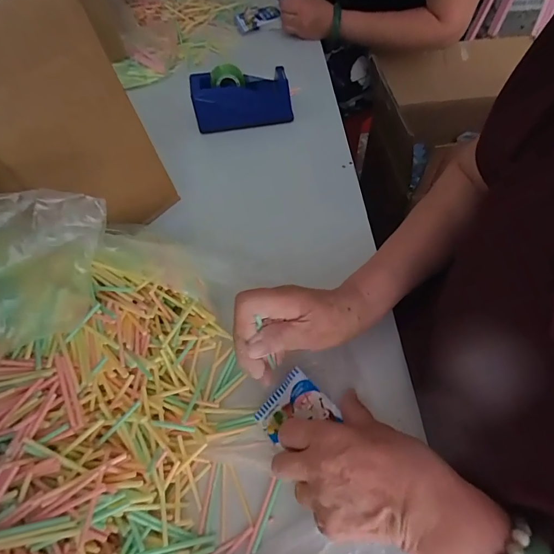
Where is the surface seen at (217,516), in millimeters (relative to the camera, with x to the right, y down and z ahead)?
(-49, 201, 333)

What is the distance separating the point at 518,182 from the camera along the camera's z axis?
9.61 inches

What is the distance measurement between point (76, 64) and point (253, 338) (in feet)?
0.908

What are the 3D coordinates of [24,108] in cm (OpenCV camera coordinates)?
(-20.7, -14.0, 32.2)

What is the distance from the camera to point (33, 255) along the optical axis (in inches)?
12.25

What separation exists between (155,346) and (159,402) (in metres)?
0.055

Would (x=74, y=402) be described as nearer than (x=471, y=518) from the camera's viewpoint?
No

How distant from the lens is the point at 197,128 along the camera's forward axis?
594mm

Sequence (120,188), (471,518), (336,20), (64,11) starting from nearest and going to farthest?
(471,518) < (64,11) < (120,188) < (336,20)

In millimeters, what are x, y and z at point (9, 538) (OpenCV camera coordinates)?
(-177, 173, 272)

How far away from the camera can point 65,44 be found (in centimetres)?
31.0

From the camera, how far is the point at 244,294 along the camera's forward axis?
325 mm

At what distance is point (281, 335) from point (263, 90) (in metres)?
0.399

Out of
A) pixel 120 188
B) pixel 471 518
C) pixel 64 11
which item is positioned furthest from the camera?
pixel 120 188

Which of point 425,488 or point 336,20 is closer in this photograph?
point 425,488

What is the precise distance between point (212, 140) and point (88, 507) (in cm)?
48.3

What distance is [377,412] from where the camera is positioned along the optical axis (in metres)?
0.368

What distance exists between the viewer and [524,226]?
238mm

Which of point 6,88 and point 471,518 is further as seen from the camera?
point 6,88

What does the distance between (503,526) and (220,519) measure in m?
0.217

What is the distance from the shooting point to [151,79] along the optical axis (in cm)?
67.2

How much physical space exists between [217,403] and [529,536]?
25.4 centimetres

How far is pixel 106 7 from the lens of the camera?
65.3 centimetres
